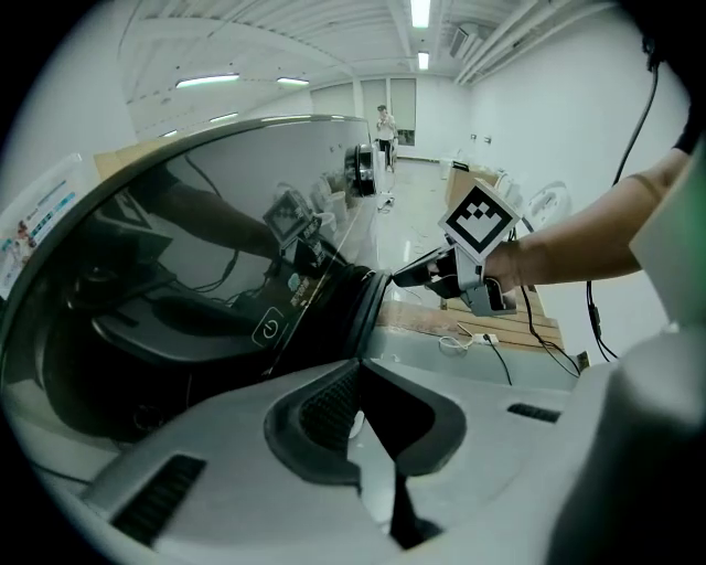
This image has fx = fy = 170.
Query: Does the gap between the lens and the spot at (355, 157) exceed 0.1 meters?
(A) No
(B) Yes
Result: (B)
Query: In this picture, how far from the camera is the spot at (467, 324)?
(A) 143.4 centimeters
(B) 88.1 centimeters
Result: (B)
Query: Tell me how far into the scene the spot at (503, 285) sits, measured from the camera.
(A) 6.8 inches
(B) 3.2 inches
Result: (A)
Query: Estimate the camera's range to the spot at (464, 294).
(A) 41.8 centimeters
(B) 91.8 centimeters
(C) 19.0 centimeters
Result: (C)
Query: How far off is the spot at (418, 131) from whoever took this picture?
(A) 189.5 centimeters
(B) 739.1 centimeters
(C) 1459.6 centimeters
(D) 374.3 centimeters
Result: (D)
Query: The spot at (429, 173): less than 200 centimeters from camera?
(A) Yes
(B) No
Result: (B)
